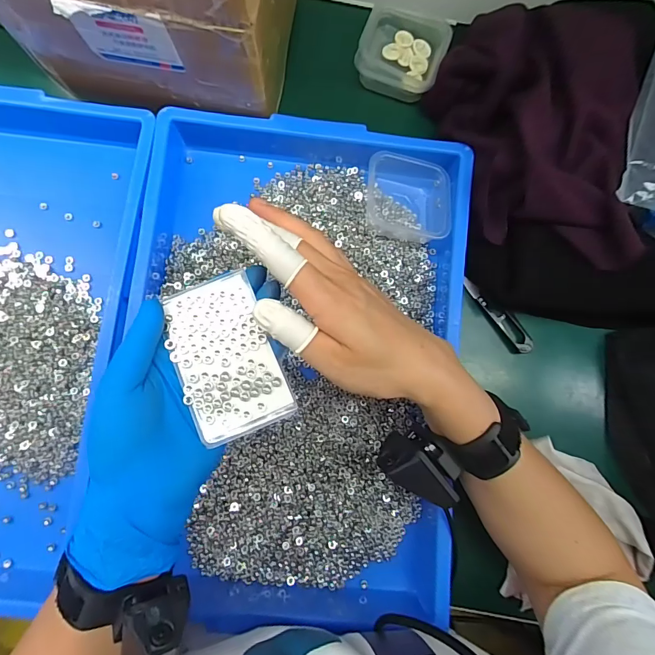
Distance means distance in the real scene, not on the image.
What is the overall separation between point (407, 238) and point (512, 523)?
0.845ft

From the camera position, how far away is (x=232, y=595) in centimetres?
34.1

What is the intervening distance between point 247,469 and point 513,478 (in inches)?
8.39

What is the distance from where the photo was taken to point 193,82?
34.0 cm

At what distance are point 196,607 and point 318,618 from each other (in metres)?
0.099

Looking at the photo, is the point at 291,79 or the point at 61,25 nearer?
the point at 61,25

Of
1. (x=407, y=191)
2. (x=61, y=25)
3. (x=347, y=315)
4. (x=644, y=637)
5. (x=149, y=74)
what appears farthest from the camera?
(x=407, y=191)

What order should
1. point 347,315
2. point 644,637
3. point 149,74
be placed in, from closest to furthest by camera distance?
point 347,315 < point 644,637 < point 149,74

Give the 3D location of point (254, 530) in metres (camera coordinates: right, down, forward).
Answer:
(-0.064, 0.179, 0.351)

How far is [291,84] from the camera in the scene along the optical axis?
43.0 cm

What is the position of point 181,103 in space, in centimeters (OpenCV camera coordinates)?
(-13.4, -20.6, 36.7)

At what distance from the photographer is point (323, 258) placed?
24.2cm

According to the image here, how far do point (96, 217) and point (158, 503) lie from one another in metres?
0.293

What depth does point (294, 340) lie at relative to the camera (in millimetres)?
223

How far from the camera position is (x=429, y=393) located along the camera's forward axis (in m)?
0.240

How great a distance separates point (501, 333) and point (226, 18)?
1.135 ft

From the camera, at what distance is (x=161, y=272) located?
1.234 feet

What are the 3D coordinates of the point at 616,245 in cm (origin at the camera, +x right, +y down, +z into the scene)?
(23.8, -6.7, 32.7)

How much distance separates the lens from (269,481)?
0.350 m

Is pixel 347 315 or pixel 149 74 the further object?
pixel 149 74

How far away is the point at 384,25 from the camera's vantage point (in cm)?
41.8

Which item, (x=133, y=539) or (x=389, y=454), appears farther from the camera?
(x=389, y=454)

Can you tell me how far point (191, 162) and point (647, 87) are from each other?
1.385 feet
